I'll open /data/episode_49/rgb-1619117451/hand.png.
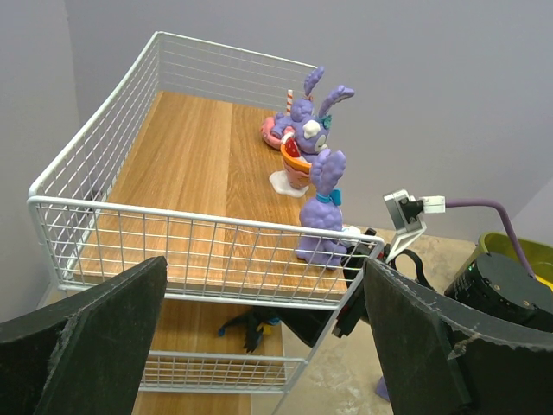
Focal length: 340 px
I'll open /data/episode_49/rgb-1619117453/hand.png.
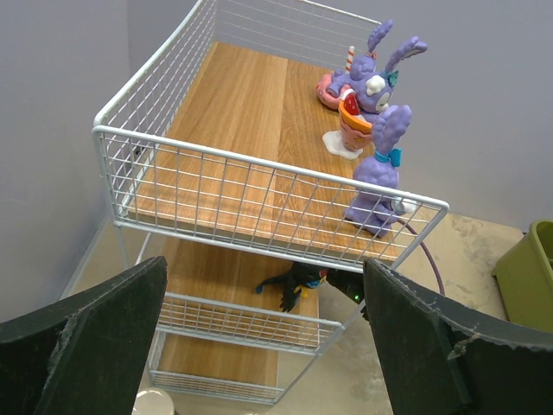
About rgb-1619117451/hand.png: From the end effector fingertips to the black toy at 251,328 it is 243 mm.
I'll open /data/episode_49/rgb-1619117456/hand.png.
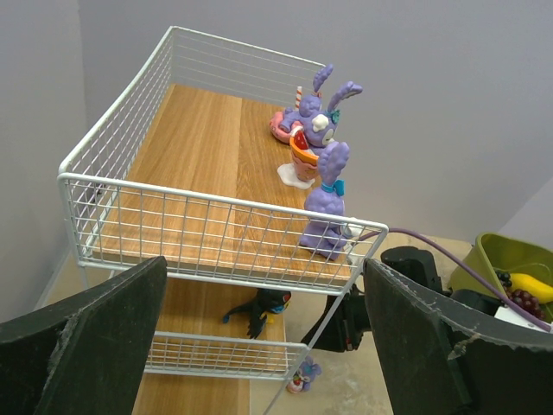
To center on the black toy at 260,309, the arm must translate left.
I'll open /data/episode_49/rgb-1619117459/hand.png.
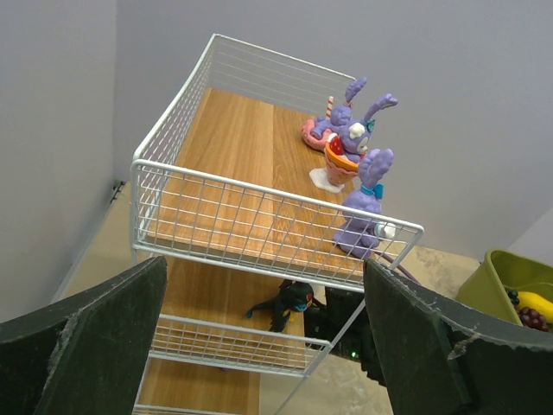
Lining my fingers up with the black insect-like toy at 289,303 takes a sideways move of 18 mm to the right.
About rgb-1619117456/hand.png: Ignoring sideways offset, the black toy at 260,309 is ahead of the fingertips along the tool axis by 89 mm.
